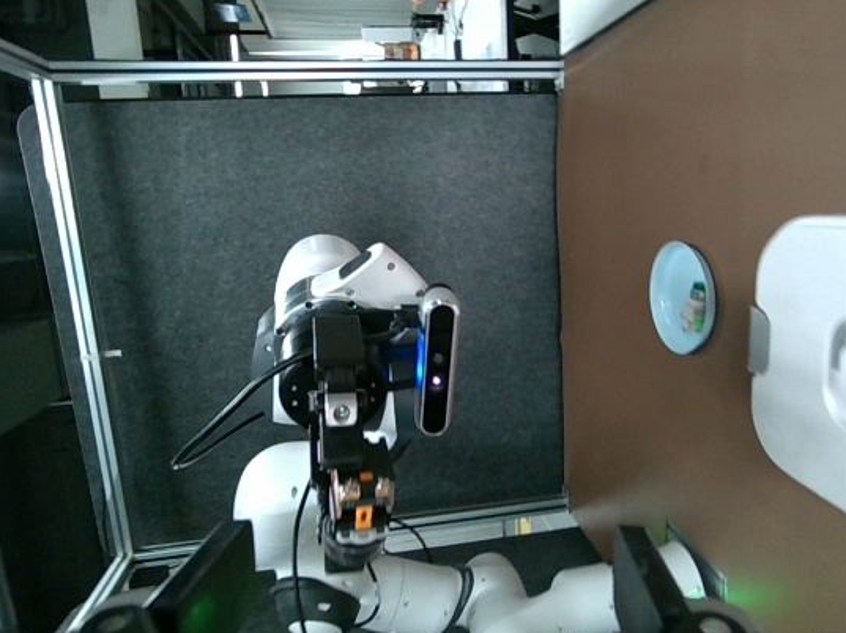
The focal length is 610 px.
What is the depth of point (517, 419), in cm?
174.3
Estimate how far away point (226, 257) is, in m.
1.54
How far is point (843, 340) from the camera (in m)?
0.48
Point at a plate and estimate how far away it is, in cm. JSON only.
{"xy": [684, 296], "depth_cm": 99.2}
